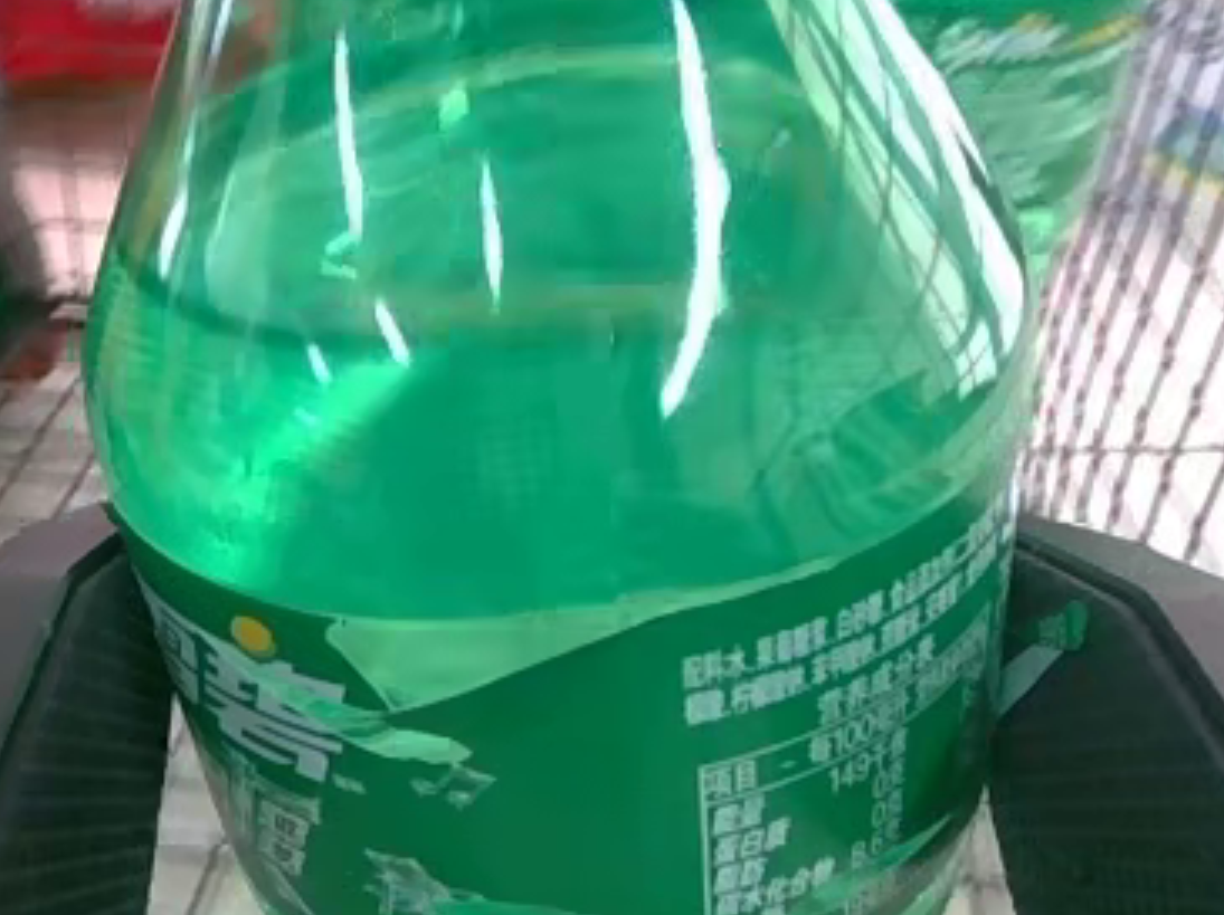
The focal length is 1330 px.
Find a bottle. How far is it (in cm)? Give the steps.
Position in the image: (638, 796)
Edges: (108, 469), (1011, 469)
Span in the image = 1011 - 108 = 903 px
Physical span ≈ 5.0 cm
Depth = focal length * physical span / span in the image = 1330 * 5.0 / 903 = 7.4 cm
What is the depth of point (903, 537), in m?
0.067
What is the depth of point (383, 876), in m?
0.076
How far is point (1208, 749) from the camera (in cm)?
6.6
